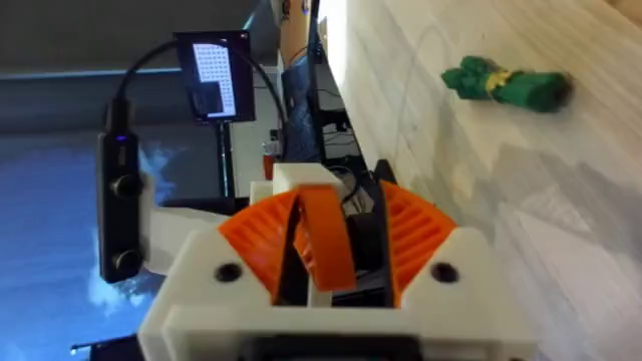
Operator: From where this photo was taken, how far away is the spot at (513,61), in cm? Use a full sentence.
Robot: Looking through the camera, the spot at (513,61) is about 25.9cm away.
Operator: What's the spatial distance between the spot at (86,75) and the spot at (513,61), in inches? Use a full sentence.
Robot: The vector from the spot at (86,75) to the spot at (513,61) has a length of 121.2in.
